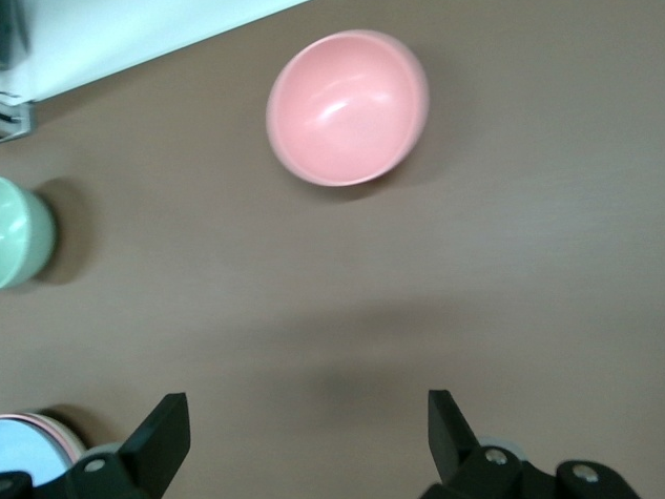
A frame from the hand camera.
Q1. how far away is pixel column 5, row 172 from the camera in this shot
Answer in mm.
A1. The camera is 533 mm from pixel column 5, row 172.

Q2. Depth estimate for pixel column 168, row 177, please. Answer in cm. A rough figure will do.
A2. 46 cm from the camera.

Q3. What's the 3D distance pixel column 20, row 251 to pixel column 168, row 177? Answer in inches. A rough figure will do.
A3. Close to 8 in.

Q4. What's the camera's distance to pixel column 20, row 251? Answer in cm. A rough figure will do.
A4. It's about 48 cm away.

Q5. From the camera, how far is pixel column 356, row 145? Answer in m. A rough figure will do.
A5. It's about 0.39 m away.

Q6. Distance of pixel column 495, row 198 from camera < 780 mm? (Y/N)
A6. Y.

